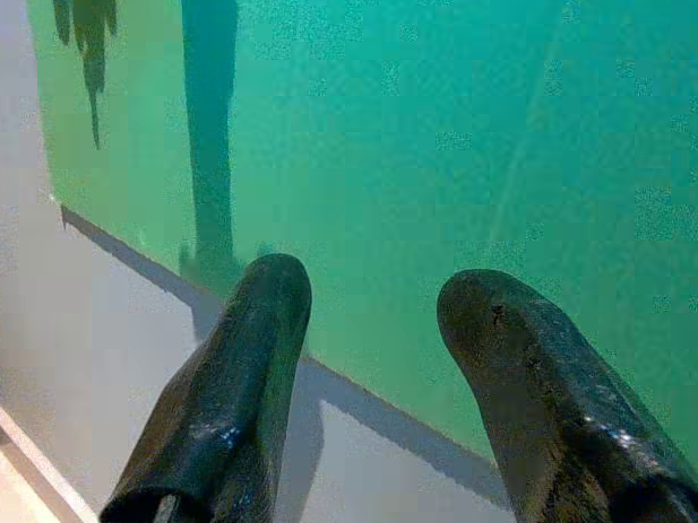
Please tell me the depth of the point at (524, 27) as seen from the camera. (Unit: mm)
approx. 155 millimetres
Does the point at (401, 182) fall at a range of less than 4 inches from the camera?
no
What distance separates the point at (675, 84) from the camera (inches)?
approx. 5.4 inches
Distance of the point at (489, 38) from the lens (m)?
approx. 0.163 metres
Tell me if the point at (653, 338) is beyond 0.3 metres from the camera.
no
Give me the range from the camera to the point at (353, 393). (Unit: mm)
approx. 269 millimetres
